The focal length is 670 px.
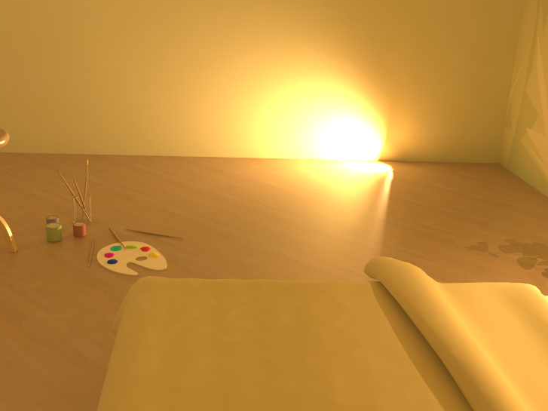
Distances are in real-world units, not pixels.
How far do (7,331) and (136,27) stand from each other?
258 centimetres

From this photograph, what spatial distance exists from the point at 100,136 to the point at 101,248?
1669 millimetres

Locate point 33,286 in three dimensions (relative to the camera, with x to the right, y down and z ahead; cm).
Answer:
(-100, 34, 274)

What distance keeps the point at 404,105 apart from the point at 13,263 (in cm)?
291

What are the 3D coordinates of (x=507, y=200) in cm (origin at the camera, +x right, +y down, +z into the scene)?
(142, -3, 416)

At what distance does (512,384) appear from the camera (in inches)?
60.8

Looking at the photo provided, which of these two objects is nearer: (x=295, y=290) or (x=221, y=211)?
(x=295, y=290)

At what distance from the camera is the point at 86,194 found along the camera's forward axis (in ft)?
11.3

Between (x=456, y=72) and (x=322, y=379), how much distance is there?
3.63 meters

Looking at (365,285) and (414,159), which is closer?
(365,285)

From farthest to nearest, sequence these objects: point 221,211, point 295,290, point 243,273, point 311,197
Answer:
point 311,197 → point 221,211 → point 243,273 → point 295,290

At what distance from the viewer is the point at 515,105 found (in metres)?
4.69

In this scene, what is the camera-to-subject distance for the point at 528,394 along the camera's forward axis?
1.52 meters

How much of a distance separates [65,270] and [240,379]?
165cm

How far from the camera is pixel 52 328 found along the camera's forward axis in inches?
96.4

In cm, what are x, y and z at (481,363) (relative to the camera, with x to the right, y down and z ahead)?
(45, 34, 150)

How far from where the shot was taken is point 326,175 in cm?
446

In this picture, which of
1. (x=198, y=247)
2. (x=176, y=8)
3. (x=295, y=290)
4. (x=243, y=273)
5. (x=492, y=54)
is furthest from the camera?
(x=492, y=54)

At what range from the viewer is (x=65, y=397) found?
6.80ft

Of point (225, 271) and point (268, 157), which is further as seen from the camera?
point (268, 157)

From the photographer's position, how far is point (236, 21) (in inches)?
175

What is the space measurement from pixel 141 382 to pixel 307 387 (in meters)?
0.36

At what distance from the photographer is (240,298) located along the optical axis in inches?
73.1
